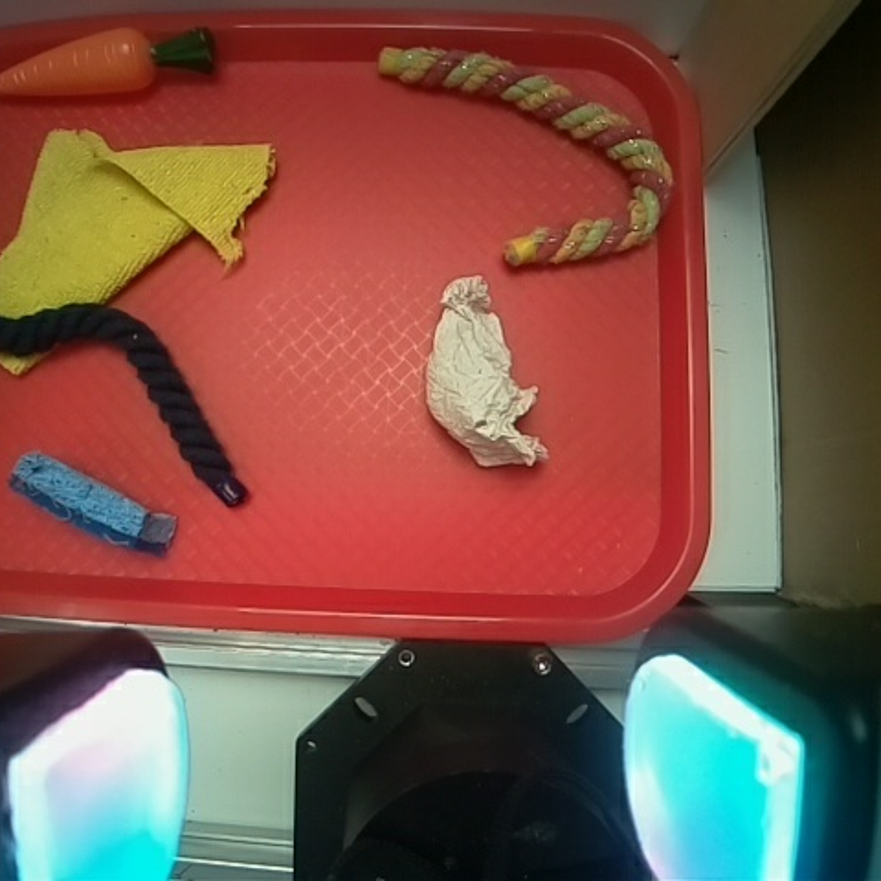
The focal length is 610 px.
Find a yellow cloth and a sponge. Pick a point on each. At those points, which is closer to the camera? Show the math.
Yellow cloth: at (105, 221), depth ≈ 28.3 cm
Sponge: at (90, 501), depth ≈ 25.6 cm
Comparison: 25.6 < 28.3
Closer: sponge
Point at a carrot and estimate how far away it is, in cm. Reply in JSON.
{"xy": [87, 61], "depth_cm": 28.4}
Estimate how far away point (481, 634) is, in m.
0.258
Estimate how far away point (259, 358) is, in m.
0.283
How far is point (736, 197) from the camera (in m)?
0.284
